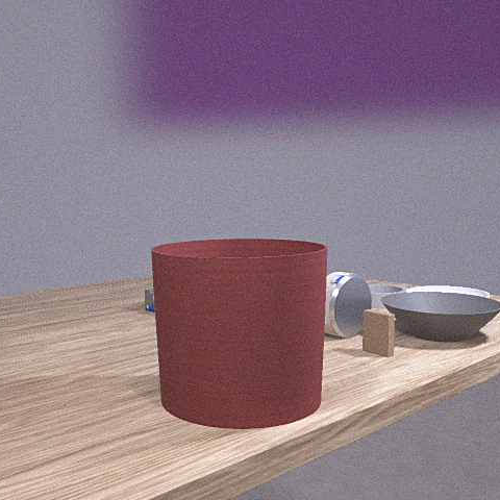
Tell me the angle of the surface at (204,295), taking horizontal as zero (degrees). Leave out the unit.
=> 88
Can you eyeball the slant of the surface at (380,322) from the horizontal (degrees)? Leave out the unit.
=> 90
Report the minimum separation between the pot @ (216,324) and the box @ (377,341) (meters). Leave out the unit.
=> 0.141
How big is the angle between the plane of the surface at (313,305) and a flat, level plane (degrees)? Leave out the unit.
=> 88
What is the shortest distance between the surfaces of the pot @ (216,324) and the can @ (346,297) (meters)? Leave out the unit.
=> 0.152
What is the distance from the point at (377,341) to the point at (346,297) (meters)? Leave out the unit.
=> 0.084
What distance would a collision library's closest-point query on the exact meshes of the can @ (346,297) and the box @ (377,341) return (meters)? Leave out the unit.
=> 0.046
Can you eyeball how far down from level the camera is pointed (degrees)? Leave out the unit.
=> 7
